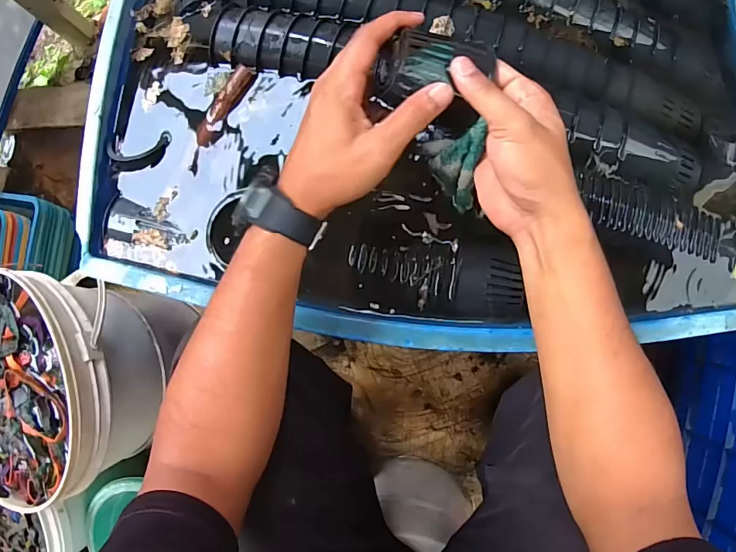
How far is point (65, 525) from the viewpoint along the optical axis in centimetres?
58.2

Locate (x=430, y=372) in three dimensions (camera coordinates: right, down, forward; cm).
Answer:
(11.2, 17.6, 85.1)

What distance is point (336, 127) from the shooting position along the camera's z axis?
11.80 inches

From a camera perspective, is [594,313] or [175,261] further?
[175,261]

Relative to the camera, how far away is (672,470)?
24.9 centimetres

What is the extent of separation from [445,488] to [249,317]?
585 millimetres

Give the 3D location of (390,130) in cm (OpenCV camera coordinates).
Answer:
(1.4, -9.4, 29.9)

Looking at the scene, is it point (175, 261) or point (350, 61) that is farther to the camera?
point (175, 261)

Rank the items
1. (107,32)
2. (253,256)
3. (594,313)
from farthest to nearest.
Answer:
(107,32) → (253,256) → (594,313)

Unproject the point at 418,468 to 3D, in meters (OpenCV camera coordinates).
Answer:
(0.087, 0.354, 0.820)

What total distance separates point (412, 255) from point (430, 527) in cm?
39.3

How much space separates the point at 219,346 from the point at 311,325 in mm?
127

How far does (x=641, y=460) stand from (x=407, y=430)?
0.623 m

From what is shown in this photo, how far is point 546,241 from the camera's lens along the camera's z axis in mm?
294

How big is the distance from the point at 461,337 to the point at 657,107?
338 mm

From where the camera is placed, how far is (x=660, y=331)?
0.388m

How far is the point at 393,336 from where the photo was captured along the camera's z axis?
1.370 feet

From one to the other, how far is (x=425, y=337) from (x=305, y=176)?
7.19 inches

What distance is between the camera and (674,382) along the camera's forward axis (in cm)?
70.8

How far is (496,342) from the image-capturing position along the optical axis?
16.14 inches

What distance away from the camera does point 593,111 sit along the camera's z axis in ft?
1.377

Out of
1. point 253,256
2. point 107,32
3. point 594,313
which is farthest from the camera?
point 107,32
